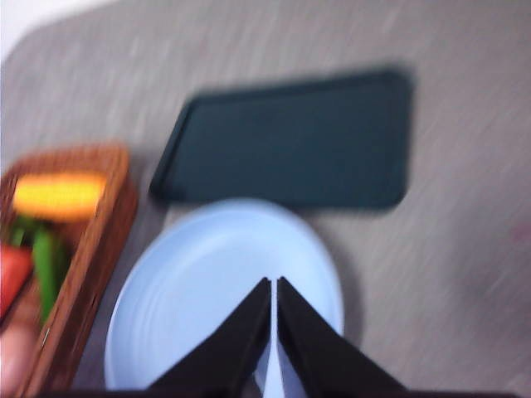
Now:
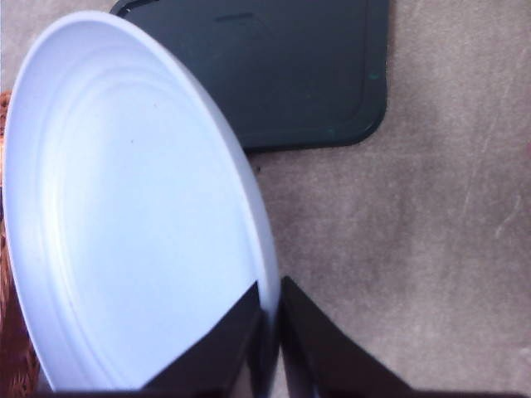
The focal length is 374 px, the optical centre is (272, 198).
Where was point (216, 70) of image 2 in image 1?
[273, 147]
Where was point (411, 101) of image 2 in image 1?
[427, 186]
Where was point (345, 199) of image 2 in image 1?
[371, 253]
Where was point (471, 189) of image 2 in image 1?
[471, 254]
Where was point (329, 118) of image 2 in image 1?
[363, 191]
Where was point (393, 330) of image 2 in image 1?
[406, 360]
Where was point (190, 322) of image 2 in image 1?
hidden
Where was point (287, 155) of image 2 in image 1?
[326, 215]
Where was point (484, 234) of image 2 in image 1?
[480, 288]
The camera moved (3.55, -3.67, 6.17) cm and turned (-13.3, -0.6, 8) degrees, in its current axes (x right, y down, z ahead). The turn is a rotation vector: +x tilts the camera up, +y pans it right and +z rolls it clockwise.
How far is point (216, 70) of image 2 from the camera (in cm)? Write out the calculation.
Same point in image 1: (273, 147)
Lens distortion: small
Corrected for the turn = (273, 147) rotated by (13.3, 0.6, -8) degrees = (263, 54)
Parallax in x = 263 − 216 = 47 px
Pixels from centre = 263 − 272 = -9 px
Depth = (focal length × move right − pixels from centre × move ahead) ÷ parallax = (374 × 3.55 − (-9) × 6.17) ÷ 47 = (1327.7 − (-55.53)) ÷ 47 = 1383.23 ÷ 47 = 29.4 cm
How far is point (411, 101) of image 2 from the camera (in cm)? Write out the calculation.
Same point in image 1: (427, 186)
Lens distortion: small
Corrected for the turn = (427, 186) rotated by (13.3, 0.6, -8) degrees = (429, 74)
Parallax in y = 74 − 101 = -27 px
Pixels from centre = 74 − 198 = -124 px
Depth = (focal length × move down − pixels from centre × move ahead) ÷ parallax = (374 × (-3.67) − (-124) × 6.17) ÷ (-27) = (-1372.58 − (-765.08)) ÷ (-27) = -607.5 ÷ (-27) = 22.5 cm
